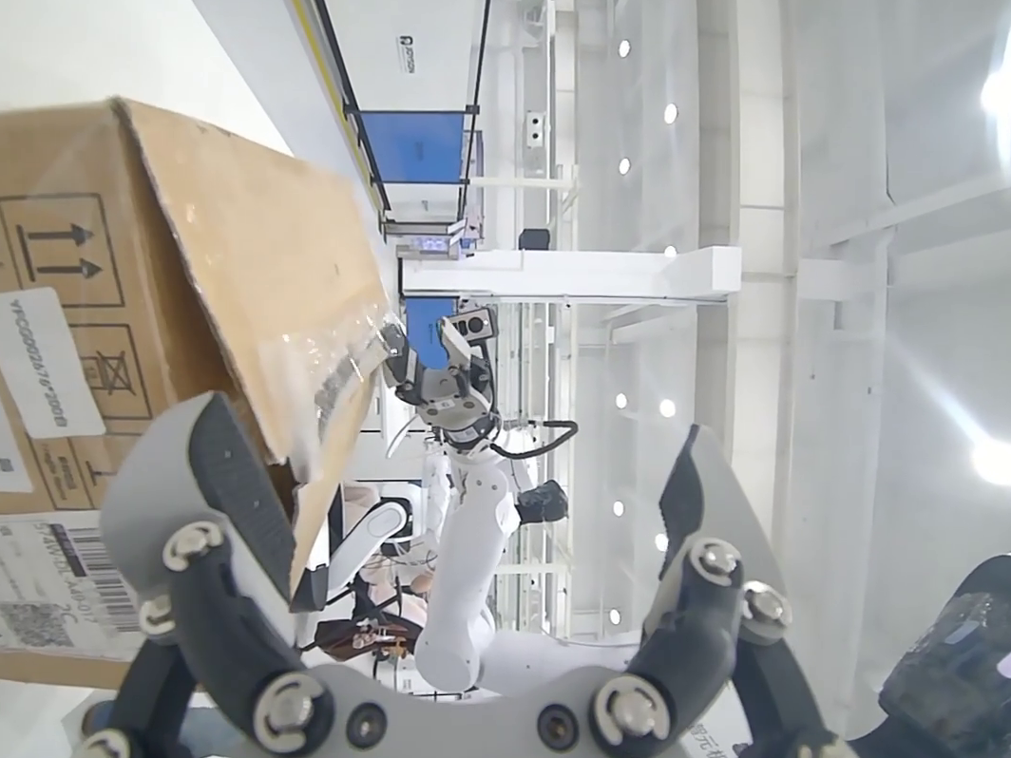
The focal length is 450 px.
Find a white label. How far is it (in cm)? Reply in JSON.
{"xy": [27, 328], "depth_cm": 13.6}
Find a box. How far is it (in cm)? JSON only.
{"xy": [47, 279], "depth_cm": 13.0}
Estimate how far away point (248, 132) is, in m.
0.54
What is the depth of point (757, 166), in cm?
450.7
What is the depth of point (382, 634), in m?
2.64
